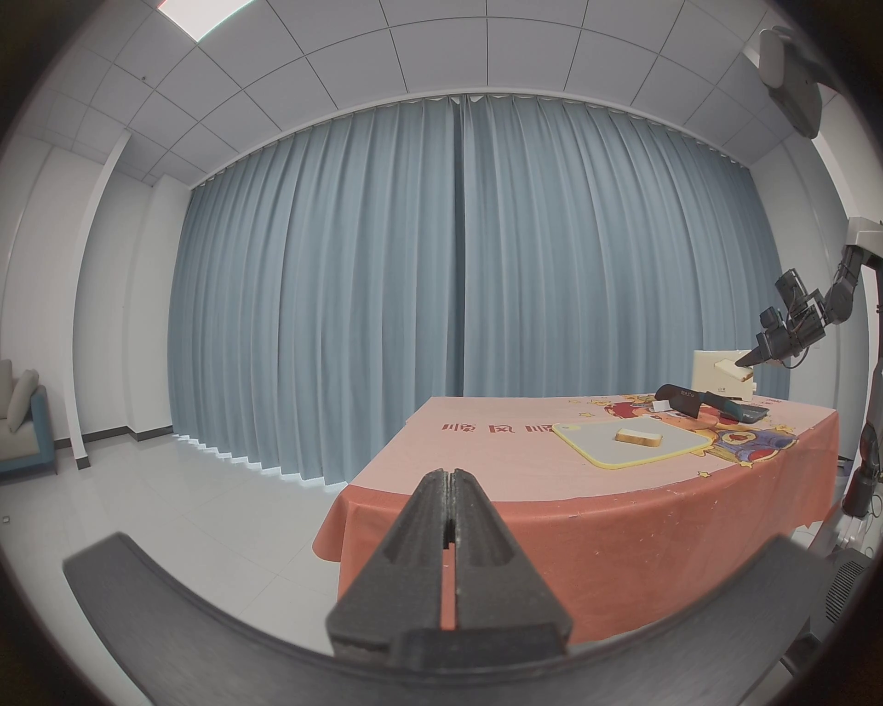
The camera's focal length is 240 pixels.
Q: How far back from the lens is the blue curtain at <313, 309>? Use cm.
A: 139.4
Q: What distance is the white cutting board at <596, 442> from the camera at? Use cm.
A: 34.0
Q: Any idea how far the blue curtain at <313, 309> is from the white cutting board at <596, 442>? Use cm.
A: 154.8
